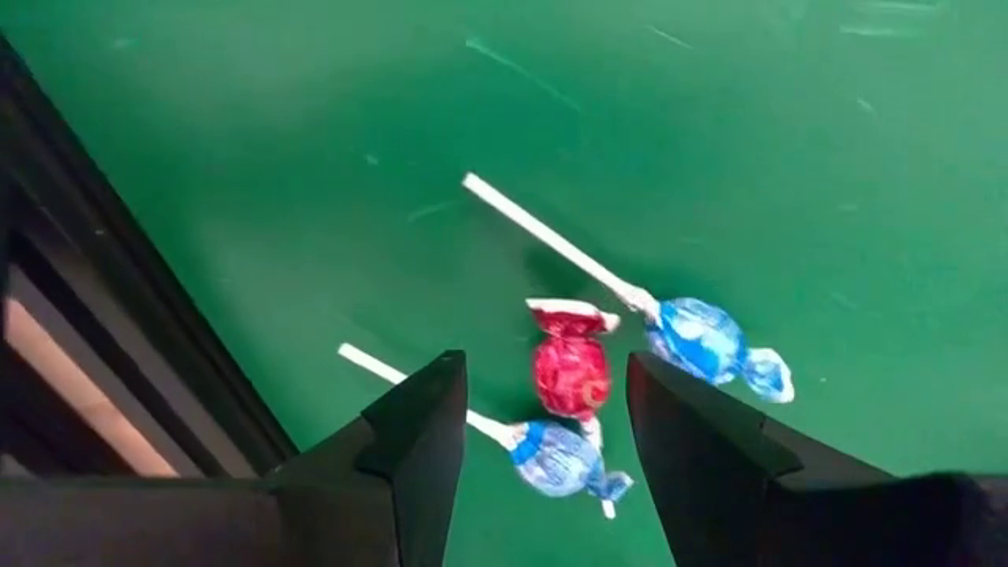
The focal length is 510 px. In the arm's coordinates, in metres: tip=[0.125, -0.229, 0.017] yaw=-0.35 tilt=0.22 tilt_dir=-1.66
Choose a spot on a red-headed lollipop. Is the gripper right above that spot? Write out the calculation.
Red-headed lollipop: pixel (569, 374)
Where the gripper would land: (543, 322)
Error right in the image: about 0.006 m
Error up in the image: about -0.011 m
Image right, in the arm's axes = (cos(yaw), sin(yaw)) = (cos(-0.35), sin(-0.35)) = (0.939, -0.343)
Image up, in the arm's axes = (-sin(yaw), cos(yaw)) = (0.343, 0.939)
Move = error right * image right + error up * image up = 0.006 * (0.939, -0.343) + (-0.011) * (0.343, 0.939) = (0.002, -0.012) m
Goal = tip + move = (0.125, -0.229) + (0.002, -0.012) = (0.127, -0.241) m
Length of the move = sqrt(0.002^2 + (-0.012)^2) = 0.012 m
Lined up (within 0.02 m)? 0.012 < 0.02, so yes
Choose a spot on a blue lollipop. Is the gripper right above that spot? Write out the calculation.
Blue lollipop: pixel (700, 340)
Where the gripper would land: (543, 322)
Error right in the image: about 0.034 m
Error up in the image: about 0.002 m
Image right, in the arm's axes = (cos(yaw), sin(yaw)) = (cos(-0.35), sin(-0.35)) = (0.939, -0.343)
Image up, in the arm's axes = (-sin(yaw), cos(yaw)) = (0.343, 0.939)
Move = error right * image right + error up * image up = 0.034 * (0.939, -0.343) + 0.002 * (0.343, 0.939) = (0.033, -0.010) m
Goal = tip + move = (0.125, -0.229) + (0.033, -0.010) = (0.158, -0.239) m
Length of the move = sqrt(0.033^2 + (-0.010)^2) = 0.034 m
Lined up (within 0.02 m)? 0.034 >= 0.02, so no
